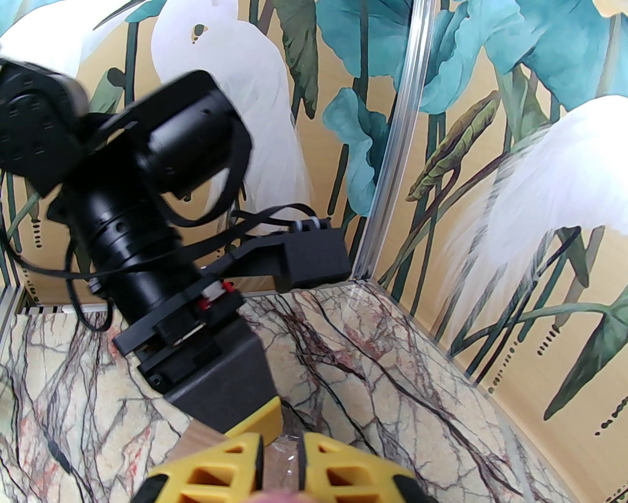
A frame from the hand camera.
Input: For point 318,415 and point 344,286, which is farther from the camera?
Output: point 344,286
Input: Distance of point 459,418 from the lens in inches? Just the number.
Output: 14.9
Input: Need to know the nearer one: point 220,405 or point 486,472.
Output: point 220,405
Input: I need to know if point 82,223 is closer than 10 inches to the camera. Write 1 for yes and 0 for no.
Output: 1
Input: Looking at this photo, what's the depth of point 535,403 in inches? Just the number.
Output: 13.7
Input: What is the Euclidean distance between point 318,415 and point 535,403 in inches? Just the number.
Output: 13.9
